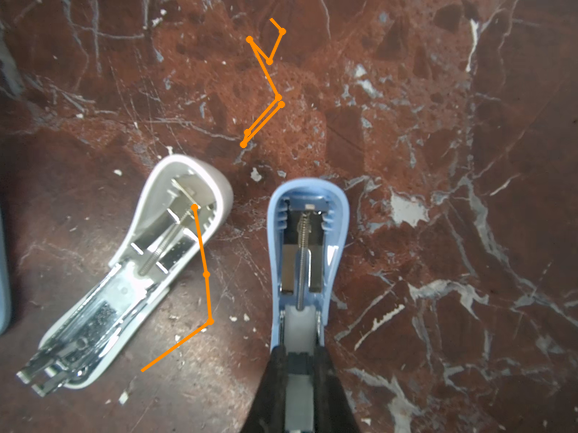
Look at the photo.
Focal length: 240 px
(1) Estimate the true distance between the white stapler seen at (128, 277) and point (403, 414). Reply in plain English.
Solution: ~14.0 cm
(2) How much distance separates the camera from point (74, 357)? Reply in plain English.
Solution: About 10.6 cm.
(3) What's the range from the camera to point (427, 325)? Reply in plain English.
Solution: About 12.0 cm from the camera.
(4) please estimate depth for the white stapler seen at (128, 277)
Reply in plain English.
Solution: About 10.0 cm.
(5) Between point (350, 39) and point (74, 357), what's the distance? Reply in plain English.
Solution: Looks like 18.8 cm.
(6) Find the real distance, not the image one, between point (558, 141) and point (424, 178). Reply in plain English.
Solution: 7.8 cm
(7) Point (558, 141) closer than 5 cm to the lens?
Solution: Nope.
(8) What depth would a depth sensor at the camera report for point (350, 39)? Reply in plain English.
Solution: Its depth is about 12.6 cm.
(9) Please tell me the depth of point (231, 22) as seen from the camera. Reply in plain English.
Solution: Roughly 12.4 cm from the viewpoint.
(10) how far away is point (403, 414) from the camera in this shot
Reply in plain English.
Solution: About 11.8 cm from the camera.
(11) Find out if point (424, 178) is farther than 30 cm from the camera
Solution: Nope.
